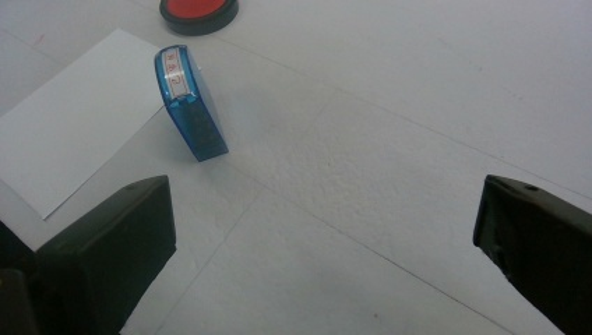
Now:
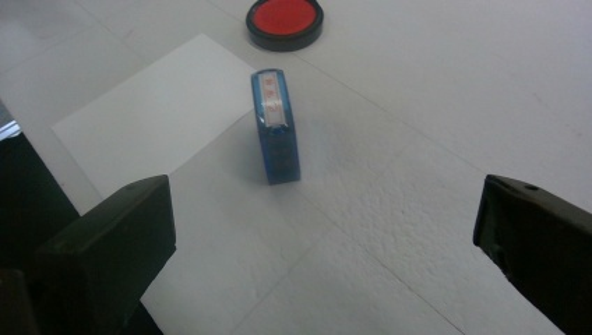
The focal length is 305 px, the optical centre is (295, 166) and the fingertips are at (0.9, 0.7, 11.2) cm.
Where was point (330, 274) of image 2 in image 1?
[264, 233]
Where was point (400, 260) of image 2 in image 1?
[329, 208]
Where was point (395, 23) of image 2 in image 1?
out of view
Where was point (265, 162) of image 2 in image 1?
[185, 138]
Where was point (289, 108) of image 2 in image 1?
[192, 77]
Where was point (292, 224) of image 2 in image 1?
[224, 194]
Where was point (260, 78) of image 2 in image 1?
[163, 56]
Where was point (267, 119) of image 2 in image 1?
[171, 91]
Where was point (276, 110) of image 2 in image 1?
[179, 81]
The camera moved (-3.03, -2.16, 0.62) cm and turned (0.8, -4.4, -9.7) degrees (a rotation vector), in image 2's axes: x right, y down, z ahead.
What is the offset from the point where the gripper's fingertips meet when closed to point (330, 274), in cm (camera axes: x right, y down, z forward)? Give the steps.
Match in image 1: (264, 233)
Lens distortion: small
Corrected for the turn = (264, 233) rotated by (-0.8, 4.4, 9.7) degrees = (276, 233)
Disparity in x = 276 − 330 = -54 px
Pixels from centre = 276 − 295 = -19 px
Depth = (focal length × move right − pixels from centre × move ahead) / disparity = (305 × (-3.03) − (-19) × 0.62) / (-54) = (-924.15 − (-11.78)) / (-54) = -912.37 / (-54) = 16.9 cm
Right of the camera = (x − centre x) × depth / focal length = (330 − 295) × 16.9 / 305 = 1.9 cm
Down from the camera = (y − centre y) × depth / focal length = (274 − 166) × 16.9 / 305 = 6.0 cm
Offset = (right, down, depth) − fingertips = (1.9, 6.0, 16.9) − (0.9, 0.7, 11.2) = (1.0, 5.3, 5.7) cm
Is that point where the fingertips would close? no
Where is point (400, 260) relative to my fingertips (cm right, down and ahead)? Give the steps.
Match in image 1: (329, 208)
Lens distortion: small
Corrected for the turn = (329, 208) rotated by (-0.8, 4.4, 9.7) degrees = (345, 220)
Disparity in x = 345 − 400 = -55 px
Pixels from centre = 345 − 295 = 50 px
Depth = (focal length × move right − pixels from centre × move ahead) / disparity = (305 × (-3.03) − 50 × 0.62) / (-55) = (-924.15 − 31) / (-55) = -955.15 / (-55) = 17.4 cm
Right of the camera = (x − centre x) × depth / focal length = (400 − 295) × 17.4 / 305 = 6.0 cm
Down from the camera = (y − centre y) × depth / focal length = (260 − 166) × 17.4 / 305 = 5.4 cm
Offset = (right, down, depth) − fingertips = (6.0, 5.4, 17.4) − (0.9, 0.7, 11.2) = (5.1, 4.7, 6.2) cm
Is that point where the fingertips would close? no
